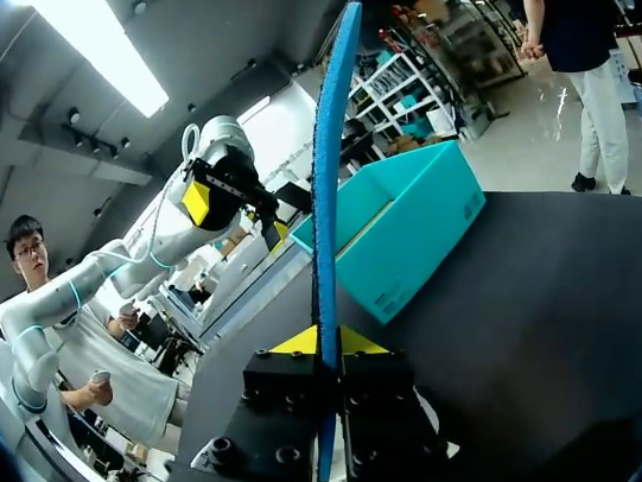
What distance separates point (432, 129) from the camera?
3.22 metres.
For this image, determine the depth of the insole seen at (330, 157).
0.07 metres.
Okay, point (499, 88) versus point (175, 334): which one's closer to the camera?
Point (175, 334).
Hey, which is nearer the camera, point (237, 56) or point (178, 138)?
Point (237, 56).
